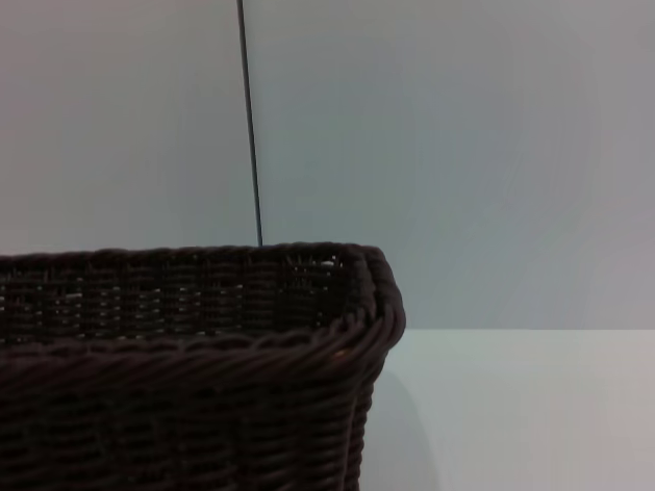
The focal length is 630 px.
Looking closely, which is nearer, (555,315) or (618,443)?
(618,443)

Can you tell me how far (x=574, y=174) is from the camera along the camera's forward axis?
455 millimetres

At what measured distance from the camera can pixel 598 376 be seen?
45.0 centimetres

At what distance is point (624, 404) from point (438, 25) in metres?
0.277

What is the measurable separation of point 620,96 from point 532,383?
8.13 inches

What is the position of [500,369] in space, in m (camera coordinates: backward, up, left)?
(-0.465, -0.092, -0.127)

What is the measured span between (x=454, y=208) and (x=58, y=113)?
30.1cm

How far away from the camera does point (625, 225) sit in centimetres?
46.9

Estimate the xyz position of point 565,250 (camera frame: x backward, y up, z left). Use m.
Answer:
(-0.478, -0.004, -0.181)

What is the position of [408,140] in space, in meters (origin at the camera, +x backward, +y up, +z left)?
(-0.454, 0.075, -0.059)

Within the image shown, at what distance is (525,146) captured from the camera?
44.9cm

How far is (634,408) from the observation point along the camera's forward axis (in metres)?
0.407

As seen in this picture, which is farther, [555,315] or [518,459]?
[555,315]

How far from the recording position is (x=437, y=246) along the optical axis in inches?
19.03

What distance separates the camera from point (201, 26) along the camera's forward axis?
44.0cm

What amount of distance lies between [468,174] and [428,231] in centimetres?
5.2

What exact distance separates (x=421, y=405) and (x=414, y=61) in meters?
0.233

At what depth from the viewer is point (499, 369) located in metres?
0.465

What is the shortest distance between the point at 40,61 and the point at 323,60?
20.4 centimetres

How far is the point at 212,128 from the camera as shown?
466mm
